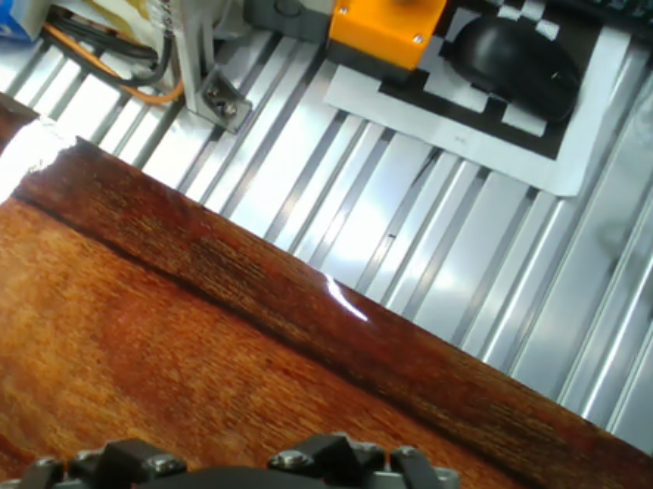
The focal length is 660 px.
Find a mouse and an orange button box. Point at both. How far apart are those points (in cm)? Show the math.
Mouse: pixel (515, 53), depth ≈ 51.3 cm
Orange button box: pixel (389, 24), depth ≈ 48.5 cm
Difference across the image ≈ 10.3 cm
Depth difference = 51.3 - 48.5 = 2.8 cm
Straight-line distance = √(difference across the image² + depth difference²) = √(10.3² + 2.8²) = 10.7 cm
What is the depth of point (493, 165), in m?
0.528
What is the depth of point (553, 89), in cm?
51.9
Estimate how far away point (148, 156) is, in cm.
52.8
